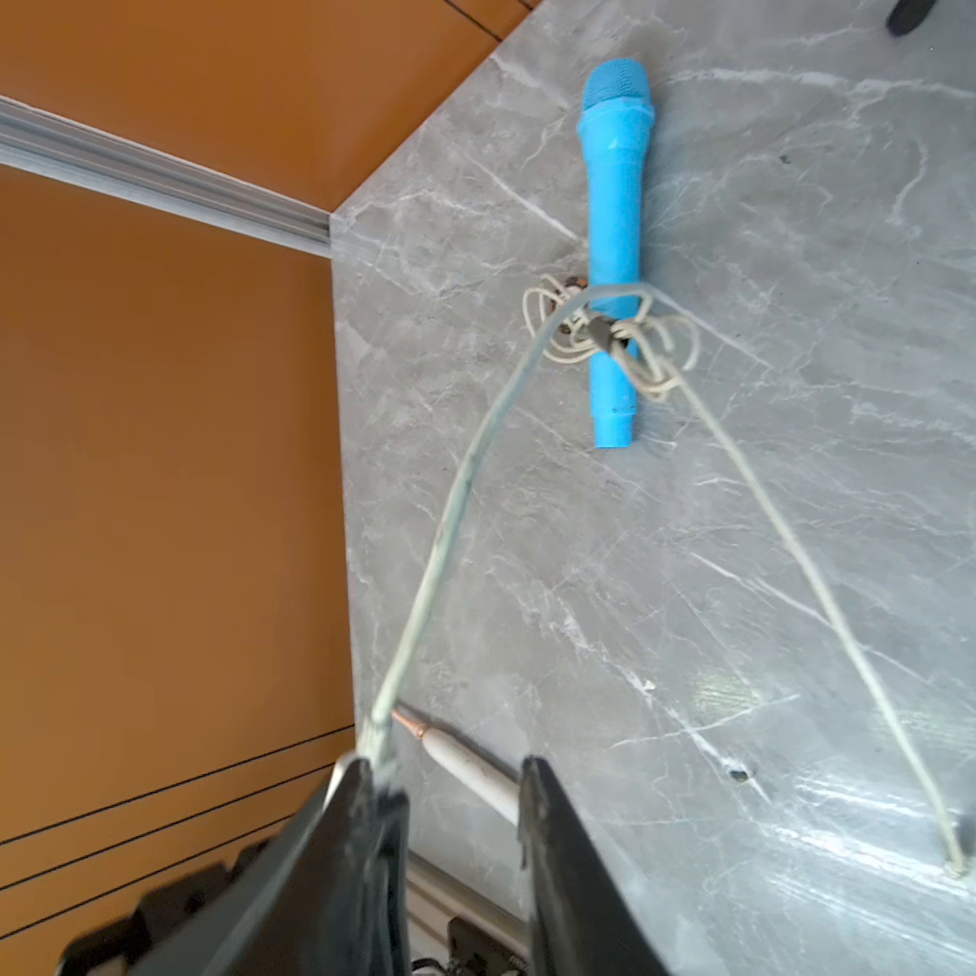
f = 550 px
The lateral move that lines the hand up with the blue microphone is 4.1 inches right.
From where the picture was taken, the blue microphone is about 13.5 inches away.
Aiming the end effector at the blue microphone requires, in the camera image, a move up.
